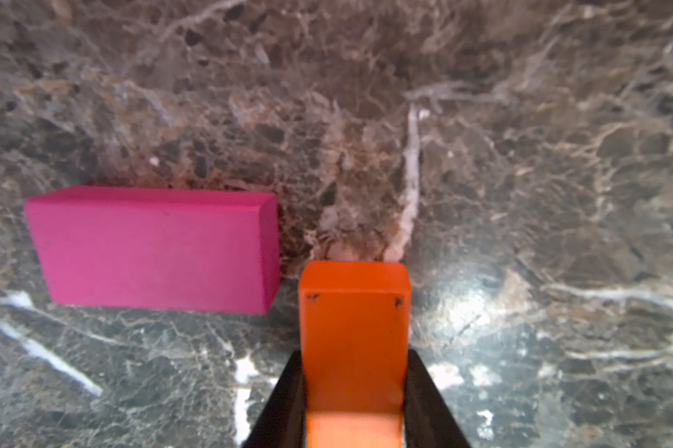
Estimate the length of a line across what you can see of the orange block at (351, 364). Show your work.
Real span ≈ 2.8 cm
Endpoints: (302, 364), (406, 364)
Span in pixels = 406 − 302 = 104 px
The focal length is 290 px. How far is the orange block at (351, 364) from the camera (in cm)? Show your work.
Distance from the camera = focal length × real span / span in pixels = 290 × 2.8 / 104 = 7.8 cm
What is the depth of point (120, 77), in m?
0.078
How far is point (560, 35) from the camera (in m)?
0.070
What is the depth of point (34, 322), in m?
0.101
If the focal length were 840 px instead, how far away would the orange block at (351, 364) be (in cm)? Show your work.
Distance from the camera = focal length × real span / span in pixels = 840 × 2.8 / 104 = 22.6 cm
